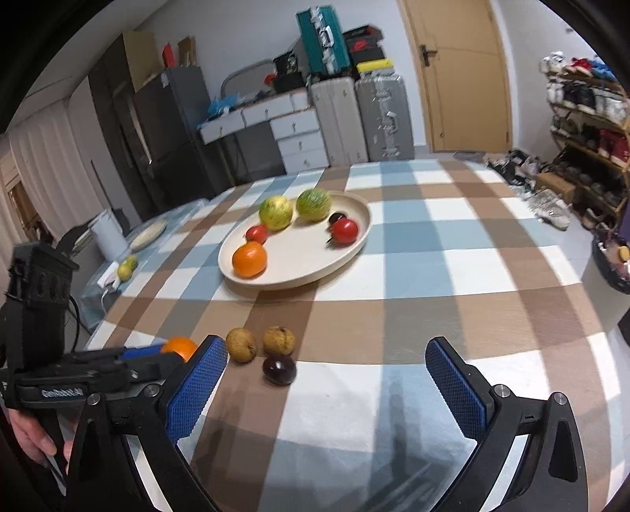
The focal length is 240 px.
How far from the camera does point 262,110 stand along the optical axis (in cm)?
176.6

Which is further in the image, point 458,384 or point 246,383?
point 246,383

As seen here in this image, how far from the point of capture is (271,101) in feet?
5.592

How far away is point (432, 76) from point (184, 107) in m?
2.779

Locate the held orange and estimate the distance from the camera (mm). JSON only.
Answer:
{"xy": [179, 349], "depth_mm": 137}

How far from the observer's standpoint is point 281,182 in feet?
2.030

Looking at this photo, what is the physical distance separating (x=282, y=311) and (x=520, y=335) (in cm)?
25.0

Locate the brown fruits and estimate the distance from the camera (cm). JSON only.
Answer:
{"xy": [241, 345], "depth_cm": 20.6}

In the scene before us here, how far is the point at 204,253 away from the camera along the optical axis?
42.0cm

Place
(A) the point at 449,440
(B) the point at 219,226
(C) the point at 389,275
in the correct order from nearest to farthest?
(A) the point at 449,440, (C) the point at 389,275, (B) the point at 219,226

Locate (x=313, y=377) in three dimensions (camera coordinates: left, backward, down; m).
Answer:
(0.011, -0.194, 0.091)

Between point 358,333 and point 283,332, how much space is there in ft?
0.227

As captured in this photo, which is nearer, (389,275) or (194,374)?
(194,374)

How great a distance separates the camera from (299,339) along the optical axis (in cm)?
22.9

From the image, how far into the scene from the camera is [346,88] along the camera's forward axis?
5.025ft

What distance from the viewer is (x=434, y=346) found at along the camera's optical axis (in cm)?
10.4

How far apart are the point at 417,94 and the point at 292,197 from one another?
2712 mm

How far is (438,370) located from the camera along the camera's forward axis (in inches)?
3.87

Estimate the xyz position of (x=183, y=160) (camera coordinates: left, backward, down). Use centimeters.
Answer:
(160.0, -215.4, -125.7)
